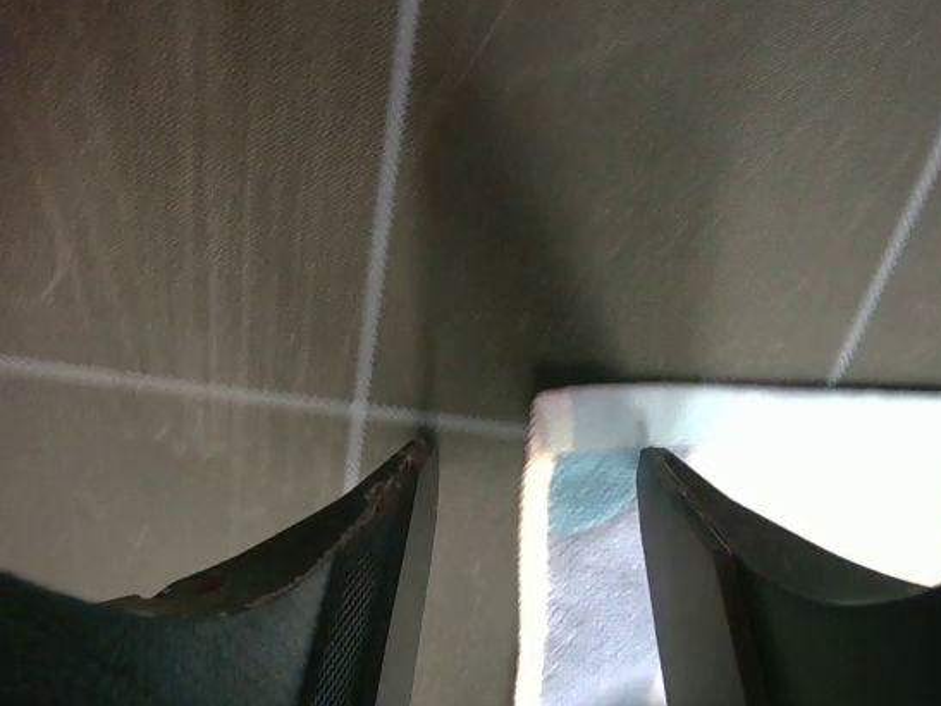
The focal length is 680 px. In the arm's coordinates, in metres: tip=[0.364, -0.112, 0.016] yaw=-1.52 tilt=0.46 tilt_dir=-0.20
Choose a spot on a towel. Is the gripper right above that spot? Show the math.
Towel: at (916, 488)
Where the gripper would land: (533, 449)
Gap right in the image ≈ 0.099 m
Gap up in the image ≈ -0.018 m
Image right, in the arm's axes = (cos(yaw), sin(yaw)) = (cos(-1.52), sin(-1.52)) = (0.051, -0.999)
Image up, in the arm's axes = (-sin(yaw), cos(yaw)) = (0.999, 0.051)
Move = gap right × image right + gap up × image up = 0.099 × (0.051, -0.999) + (-0.018) × (0.999, 0.051) = (-0.013, -0.100) m
Target = tip + move = (0.364, -0.112) + (-0.013, -0.100) = (0.351, -0.212) m
Length of the move = √((-0.013)² + (-0.100)²) = 0.101 m
Lined up (within 0.02 m)? 0.101 ≥ 0.02, so no
